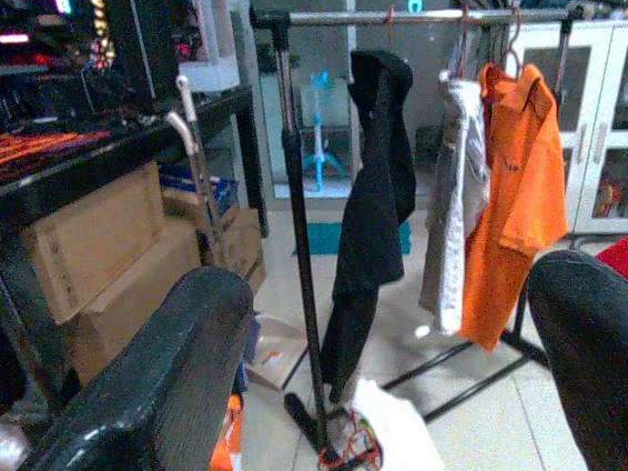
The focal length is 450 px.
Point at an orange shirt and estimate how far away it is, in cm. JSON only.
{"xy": [516, 199], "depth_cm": 83.3}
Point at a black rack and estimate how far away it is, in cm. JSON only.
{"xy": [296, 210], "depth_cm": 75.0}
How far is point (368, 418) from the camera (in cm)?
104.1
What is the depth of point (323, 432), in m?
0.978
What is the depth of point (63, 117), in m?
1.038
